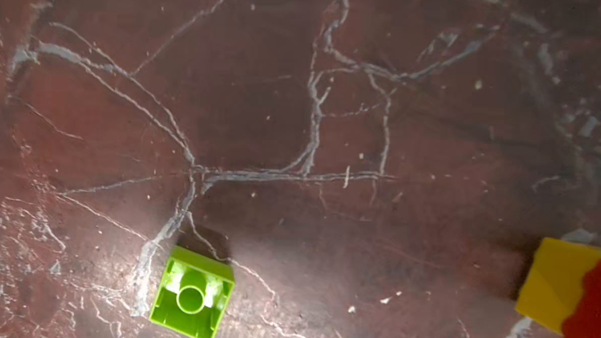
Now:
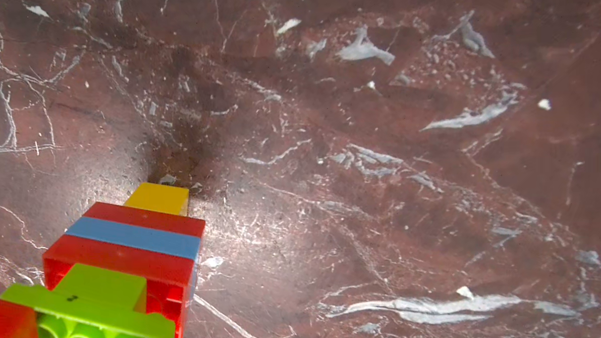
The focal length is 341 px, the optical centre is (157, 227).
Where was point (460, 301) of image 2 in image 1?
out of view
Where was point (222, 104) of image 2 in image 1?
out of view
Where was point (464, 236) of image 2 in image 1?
out of view
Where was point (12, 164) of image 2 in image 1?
[290, 200]
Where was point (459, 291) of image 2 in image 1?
out of view
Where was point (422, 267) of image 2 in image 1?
out of view
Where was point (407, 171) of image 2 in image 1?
out of view
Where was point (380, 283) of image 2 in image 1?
out of view
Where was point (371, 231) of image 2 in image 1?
out of view
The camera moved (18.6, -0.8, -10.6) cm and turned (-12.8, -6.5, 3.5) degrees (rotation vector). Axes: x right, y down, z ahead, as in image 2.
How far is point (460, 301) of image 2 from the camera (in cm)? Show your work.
Same point in image 1: out of view, so can't triangulate
Depth ≈ 20.9 cm
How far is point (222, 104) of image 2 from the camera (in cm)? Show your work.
Same point in image 1: out of view, so can't triangulate
Depth ≈ 19.8 cm
